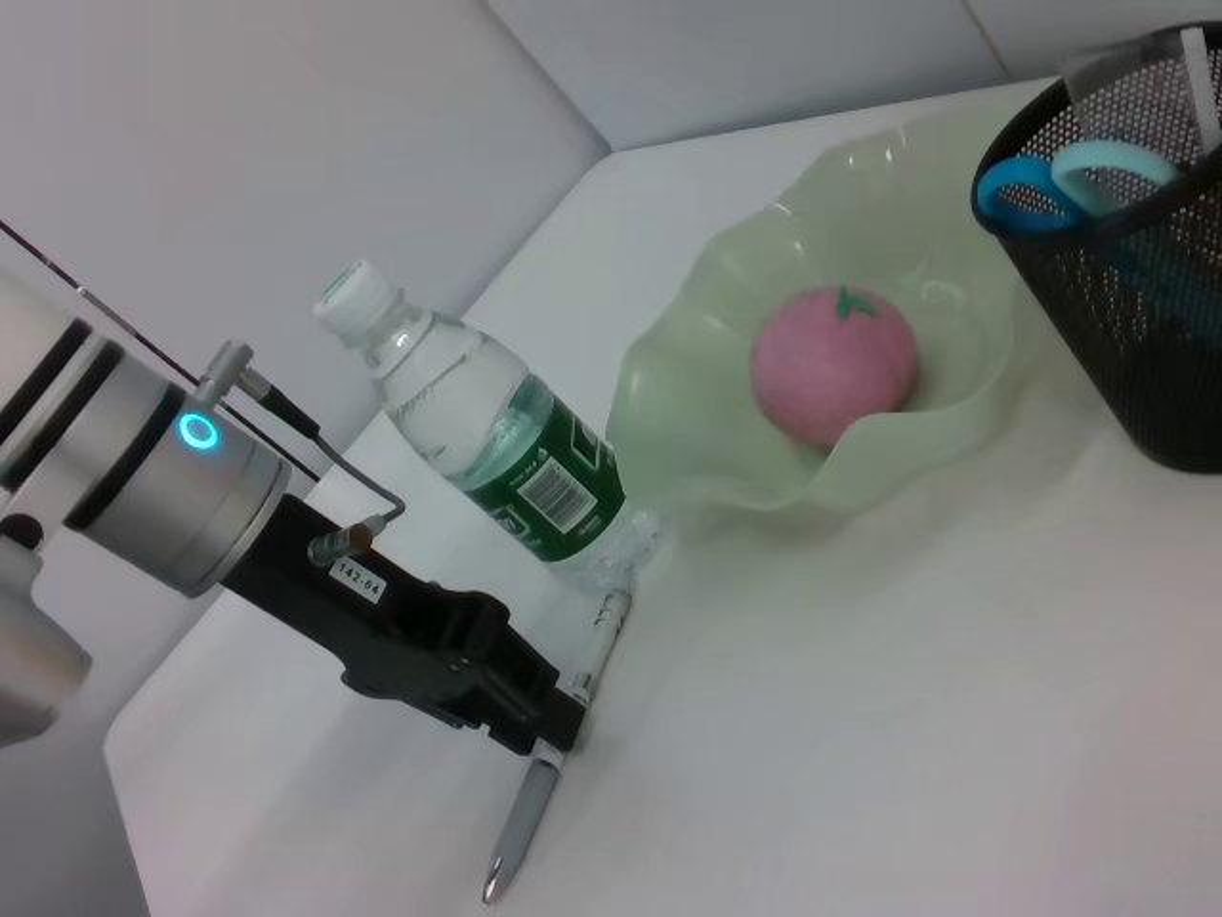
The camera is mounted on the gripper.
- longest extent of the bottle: 0.178 meters
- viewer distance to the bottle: 0.472 meters
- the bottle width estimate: 0.056 meters
